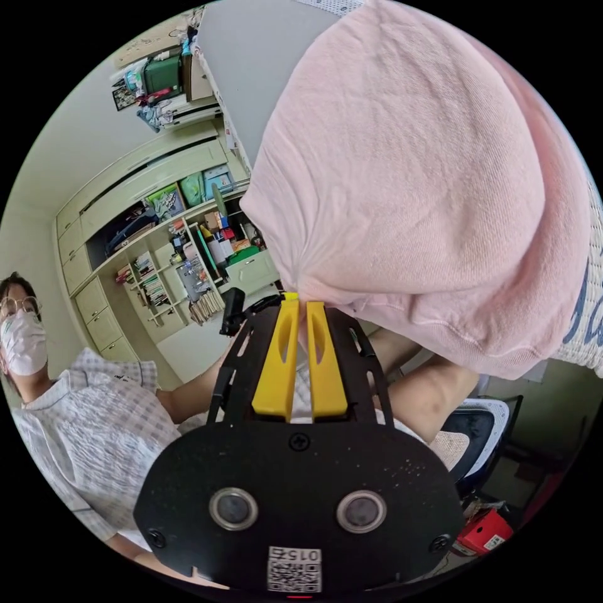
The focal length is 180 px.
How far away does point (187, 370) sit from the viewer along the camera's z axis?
2.498m

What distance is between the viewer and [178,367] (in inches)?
95.19

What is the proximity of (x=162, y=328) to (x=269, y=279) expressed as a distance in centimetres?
188.0

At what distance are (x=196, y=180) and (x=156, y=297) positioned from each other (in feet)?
5.607

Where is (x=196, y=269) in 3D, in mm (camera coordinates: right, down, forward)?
(-1384, -457, 1974)

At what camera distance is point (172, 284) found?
214.8 centimetres

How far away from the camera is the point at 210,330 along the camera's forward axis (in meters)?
2.549

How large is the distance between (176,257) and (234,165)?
4.660 feet

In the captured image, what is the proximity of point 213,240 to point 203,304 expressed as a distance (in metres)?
0.862

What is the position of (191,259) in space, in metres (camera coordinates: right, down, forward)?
(-1.407, -0.569, 1.878)

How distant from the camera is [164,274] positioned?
2.072 metres

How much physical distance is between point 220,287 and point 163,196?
4.587ft

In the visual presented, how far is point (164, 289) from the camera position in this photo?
2048 millimetres

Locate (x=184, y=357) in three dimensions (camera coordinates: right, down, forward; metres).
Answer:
(-1.984, 0.845, 2.438)

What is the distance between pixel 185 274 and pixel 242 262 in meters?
0.810

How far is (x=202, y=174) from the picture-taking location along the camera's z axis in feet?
5.243

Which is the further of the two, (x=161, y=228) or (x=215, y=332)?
(x=215, y=332)

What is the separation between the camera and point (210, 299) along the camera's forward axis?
204.0cm

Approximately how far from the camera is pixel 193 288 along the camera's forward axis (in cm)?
208.6

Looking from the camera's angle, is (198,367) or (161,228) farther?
(198,367)
